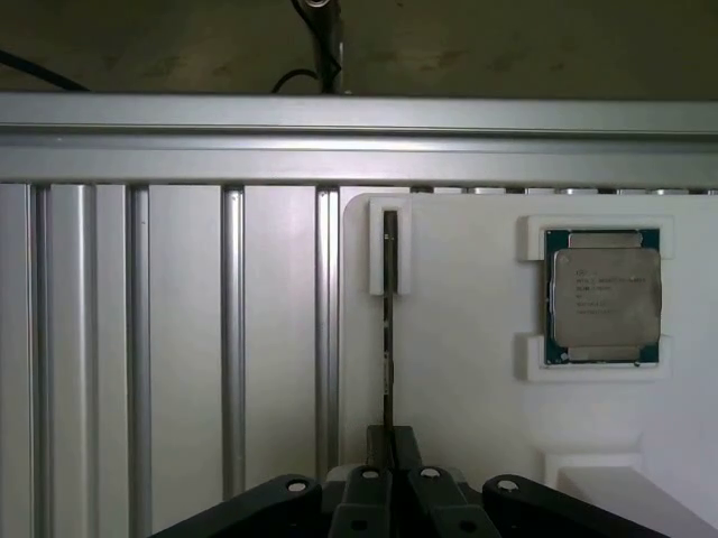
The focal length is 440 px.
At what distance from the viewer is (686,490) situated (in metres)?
0.18

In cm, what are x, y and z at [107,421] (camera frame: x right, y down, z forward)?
(-10.5, 6.2, 18.3)

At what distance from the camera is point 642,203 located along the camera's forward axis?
0.18 metres

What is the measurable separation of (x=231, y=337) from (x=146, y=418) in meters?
0.05

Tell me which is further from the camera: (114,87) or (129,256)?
(114,87)

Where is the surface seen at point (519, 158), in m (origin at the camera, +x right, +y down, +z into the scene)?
(0.068, -0.049, 0.186)

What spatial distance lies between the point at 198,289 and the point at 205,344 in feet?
0.08

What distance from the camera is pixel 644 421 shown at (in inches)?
7.05

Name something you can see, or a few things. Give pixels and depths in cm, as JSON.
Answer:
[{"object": "ram", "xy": [389, 325], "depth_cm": 16.5}, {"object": "white holder", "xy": [460, 370], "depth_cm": 17.7}, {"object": "square silver processor chip", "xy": [604, 297], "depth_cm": 16.6}]

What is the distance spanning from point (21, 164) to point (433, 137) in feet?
0.56

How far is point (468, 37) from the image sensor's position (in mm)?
1036

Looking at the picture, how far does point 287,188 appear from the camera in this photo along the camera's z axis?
184mm

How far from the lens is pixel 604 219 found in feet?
0.56

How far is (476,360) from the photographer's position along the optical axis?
17.7 cm

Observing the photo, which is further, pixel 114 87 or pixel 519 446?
pixel 114 87

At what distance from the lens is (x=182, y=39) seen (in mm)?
1019

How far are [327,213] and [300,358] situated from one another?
2.43 inches
